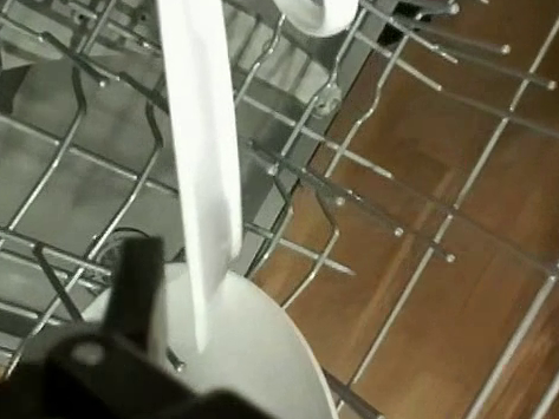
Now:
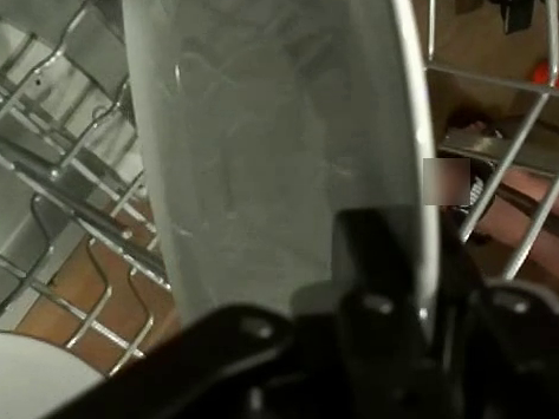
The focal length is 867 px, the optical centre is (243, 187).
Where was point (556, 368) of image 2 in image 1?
on the gripper
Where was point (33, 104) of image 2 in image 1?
hidden
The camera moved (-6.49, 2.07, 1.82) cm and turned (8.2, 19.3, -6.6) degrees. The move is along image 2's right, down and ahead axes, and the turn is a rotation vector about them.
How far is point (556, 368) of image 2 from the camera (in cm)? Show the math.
Match in image 1: it moves with the camera, so can't triangulate
Estimated depth ≈ 10.5 cm
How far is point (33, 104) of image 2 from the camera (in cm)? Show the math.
Match in image 1: hidden, so can't triangulate
Estimated depth ≈ 39.5 cm
